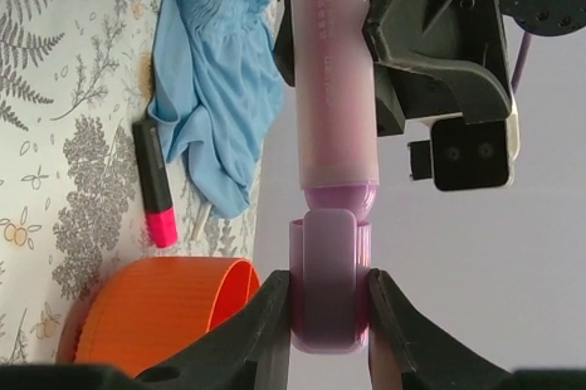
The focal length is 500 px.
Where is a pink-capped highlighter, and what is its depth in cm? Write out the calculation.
Location: (338, 160)
Edge pixels: (298, 131), (374, 131)
Size in the image = 374 - 298 = 76 px
Actual size ~ 2.2 cm
Distance from the camera = focal length * actual size / size in the image = 500 * 2.2 / 76 = 14.5 cm
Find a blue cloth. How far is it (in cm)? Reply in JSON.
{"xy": [215, 105], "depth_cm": 50.0}
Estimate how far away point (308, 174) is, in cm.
14.1
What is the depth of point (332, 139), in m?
0.138
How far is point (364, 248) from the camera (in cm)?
14.0
